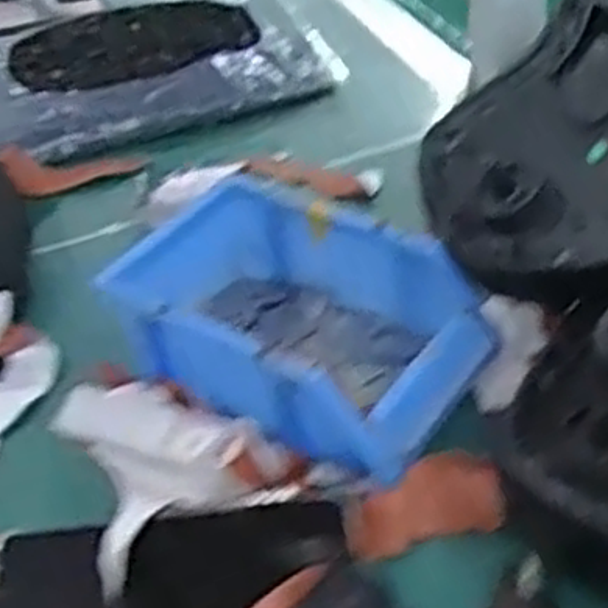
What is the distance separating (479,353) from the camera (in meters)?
0.546

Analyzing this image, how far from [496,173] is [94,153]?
1.195 ft

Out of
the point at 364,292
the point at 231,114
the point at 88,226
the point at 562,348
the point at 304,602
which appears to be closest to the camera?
the point at 304,602

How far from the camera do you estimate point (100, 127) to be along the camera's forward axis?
0.805 meters

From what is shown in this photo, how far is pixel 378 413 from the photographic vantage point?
0.514m

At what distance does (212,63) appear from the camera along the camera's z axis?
2.740 ft

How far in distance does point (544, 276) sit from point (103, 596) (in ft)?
0.832

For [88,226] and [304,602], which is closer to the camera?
[304,602]

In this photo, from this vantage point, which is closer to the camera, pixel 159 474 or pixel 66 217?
pixel 159 474

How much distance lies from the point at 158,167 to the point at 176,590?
37.8cm

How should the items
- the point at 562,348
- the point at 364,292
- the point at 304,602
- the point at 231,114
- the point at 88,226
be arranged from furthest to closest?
the point at 231,114, the point at 88,226, the point at 364,292, the point at 562,348, the point at 304,602

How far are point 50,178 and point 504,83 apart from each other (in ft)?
1.146

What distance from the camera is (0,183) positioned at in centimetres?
77.3

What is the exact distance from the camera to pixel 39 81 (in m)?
0.831

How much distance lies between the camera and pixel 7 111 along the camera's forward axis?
33.36 inches

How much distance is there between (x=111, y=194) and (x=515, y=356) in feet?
1.081

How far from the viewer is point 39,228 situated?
2.401ft

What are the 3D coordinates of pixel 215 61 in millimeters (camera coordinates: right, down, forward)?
(-70, -192, 835)

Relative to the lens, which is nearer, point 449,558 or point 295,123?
point 449,558

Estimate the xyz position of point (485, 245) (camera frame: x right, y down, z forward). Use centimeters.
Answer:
(9.4, -3.0, 54.0)

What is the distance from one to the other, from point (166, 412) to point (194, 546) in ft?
0.236

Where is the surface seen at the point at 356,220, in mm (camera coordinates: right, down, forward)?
(29, -46, 579)

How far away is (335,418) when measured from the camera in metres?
0.511
